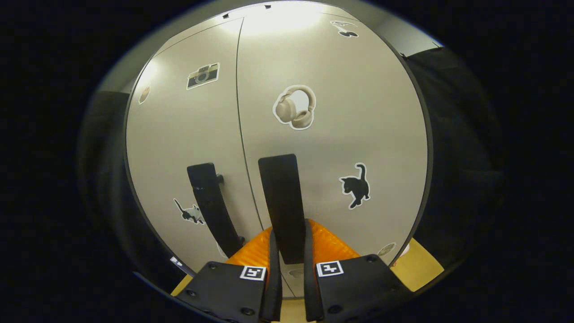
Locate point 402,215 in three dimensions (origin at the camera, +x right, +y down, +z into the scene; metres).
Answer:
(0.182, 0.091, 0.161)

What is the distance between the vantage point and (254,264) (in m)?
0.072

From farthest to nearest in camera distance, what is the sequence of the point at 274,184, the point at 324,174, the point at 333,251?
the point at 324,174 → the point at 274,184 → the point at 333,251

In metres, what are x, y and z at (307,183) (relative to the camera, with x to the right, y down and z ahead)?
(0.021, 0.022, 0.149)

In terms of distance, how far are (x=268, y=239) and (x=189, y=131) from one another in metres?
0.152

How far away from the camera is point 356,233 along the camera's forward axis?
16.0 cm

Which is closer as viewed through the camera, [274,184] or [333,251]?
[333,251]

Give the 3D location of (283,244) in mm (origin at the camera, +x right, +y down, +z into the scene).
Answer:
(-4, 83, 114)

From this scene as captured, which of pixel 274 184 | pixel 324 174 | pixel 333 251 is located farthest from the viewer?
pixel 324 174

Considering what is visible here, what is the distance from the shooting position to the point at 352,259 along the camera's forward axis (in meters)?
0.062

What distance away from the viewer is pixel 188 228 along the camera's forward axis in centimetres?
14.6

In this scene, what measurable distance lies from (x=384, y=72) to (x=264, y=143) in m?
0.218

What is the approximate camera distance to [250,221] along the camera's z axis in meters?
0.149

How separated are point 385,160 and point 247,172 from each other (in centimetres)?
16.5

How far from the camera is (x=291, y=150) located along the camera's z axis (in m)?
0.145

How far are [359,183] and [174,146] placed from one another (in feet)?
0.733

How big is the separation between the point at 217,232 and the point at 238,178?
6.9 centimetres

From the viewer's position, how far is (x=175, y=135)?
0.422 feet

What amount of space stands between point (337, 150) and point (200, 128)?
15.4cm

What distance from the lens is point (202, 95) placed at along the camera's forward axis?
0.424 feet

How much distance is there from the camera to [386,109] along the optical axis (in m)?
0.144

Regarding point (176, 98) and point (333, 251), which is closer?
point (333, 251)

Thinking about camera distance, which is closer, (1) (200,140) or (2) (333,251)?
(2) (333,251)
